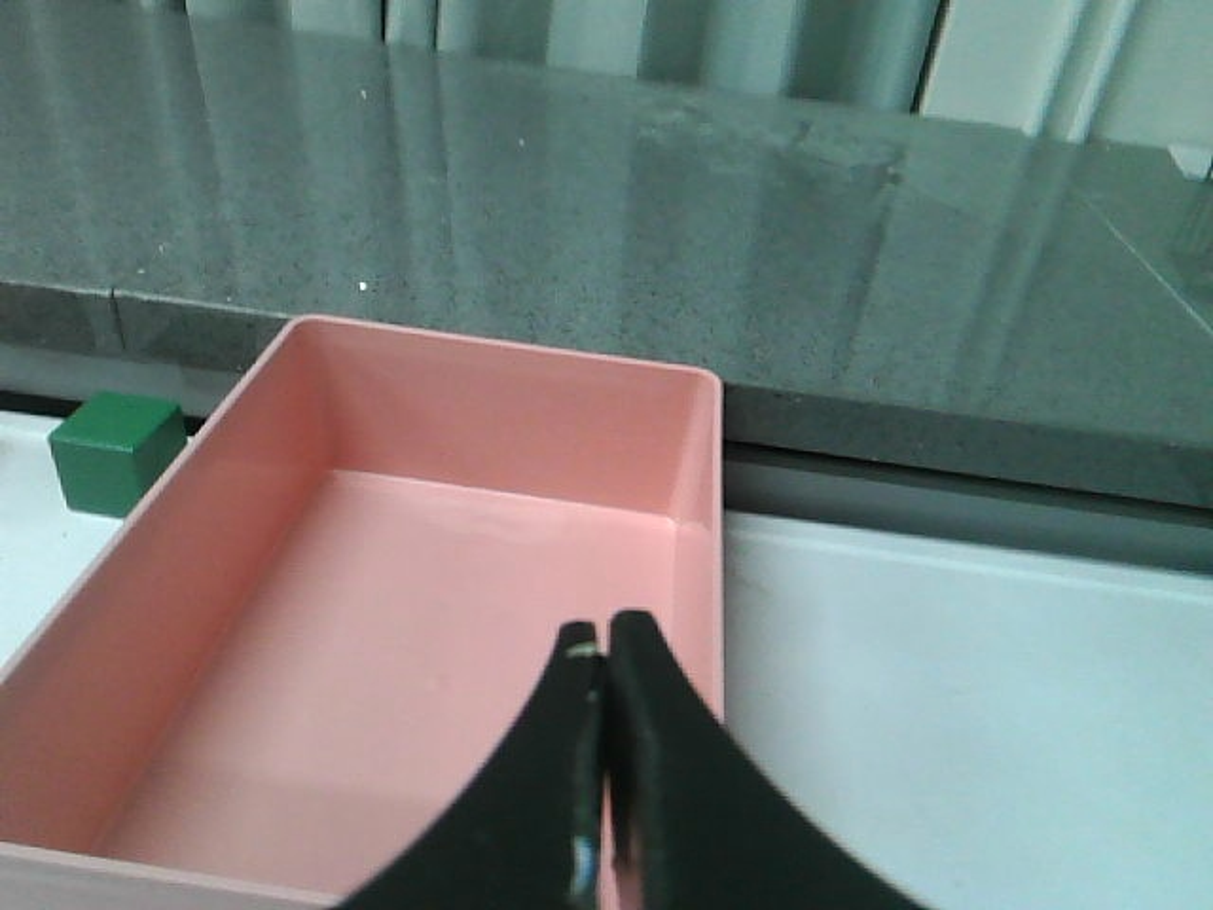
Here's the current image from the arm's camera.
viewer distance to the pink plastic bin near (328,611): 469 mm.
